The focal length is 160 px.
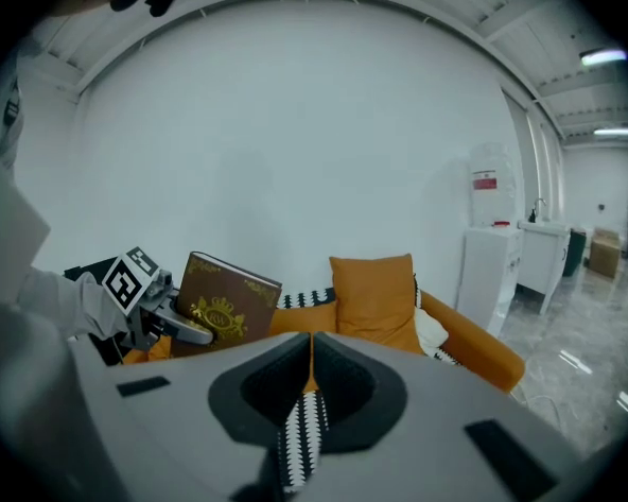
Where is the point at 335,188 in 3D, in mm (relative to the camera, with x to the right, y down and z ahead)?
(97, -277, 680)

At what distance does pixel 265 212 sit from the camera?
2.200ft

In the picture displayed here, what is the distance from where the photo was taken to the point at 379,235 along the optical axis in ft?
2.456

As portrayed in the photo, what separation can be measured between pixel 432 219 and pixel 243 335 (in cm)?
97.9

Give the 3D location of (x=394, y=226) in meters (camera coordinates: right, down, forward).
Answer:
(0.397, -0.121, 0.747)

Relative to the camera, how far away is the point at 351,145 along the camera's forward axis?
0.642m

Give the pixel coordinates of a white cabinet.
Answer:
(491, 269)

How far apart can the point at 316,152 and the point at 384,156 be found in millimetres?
324

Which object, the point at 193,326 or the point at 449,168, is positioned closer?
the point at 193,326

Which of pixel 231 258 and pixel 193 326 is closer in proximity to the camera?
pixel 193 326

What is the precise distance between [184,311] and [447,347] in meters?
0.916

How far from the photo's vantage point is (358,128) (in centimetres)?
62.6

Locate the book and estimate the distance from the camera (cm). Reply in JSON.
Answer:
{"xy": [227, 300], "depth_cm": 21.1}

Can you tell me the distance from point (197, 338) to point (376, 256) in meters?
0.763

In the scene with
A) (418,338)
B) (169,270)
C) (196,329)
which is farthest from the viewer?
(169,270)

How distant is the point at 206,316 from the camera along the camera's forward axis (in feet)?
0.677

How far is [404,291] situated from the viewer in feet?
2.068

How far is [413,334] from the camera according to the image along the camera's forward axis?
576 millimetres

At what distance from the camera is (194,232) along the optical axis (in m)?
0.648
